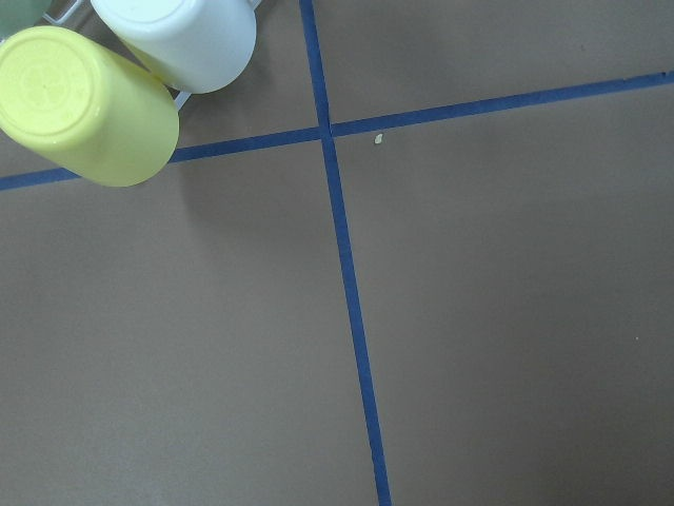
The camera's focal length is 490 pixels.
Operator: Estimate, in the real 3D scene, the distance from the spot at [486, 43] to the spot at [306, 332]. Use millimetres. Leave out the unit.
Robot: 264
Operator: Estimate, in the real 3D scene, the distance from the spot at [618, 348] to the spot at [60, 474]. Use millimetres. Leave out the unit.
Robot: 458
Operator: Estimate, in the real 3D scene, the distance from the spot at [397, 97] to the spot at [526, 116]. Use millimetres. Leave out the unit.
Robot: 101
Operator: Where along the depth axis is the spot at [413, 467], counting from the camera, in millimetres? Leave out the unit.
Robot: 394
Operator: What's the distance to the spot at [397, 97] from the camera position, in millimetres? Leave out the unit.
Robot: 379
